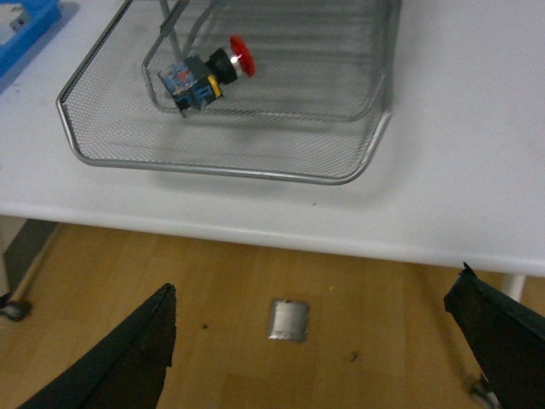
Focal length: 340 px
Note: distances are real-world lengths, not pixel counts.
> what is distance between the point at (490,104) and the point at (207,193)
Looks like 34.2 cm.
> the depth at the point at (75,371)?
Estimated at 6.7 cm.
> Where along the depth axis is the point at (207,193), counting from the camera?
About 36.3 cm.
> Tell me: the point at (76,319) or the point at (5,133), which is nearer the camera?
The point at (5,133).
> I'd like the distance from the camera to the point at (323,365).
95.4 cm from the camera.
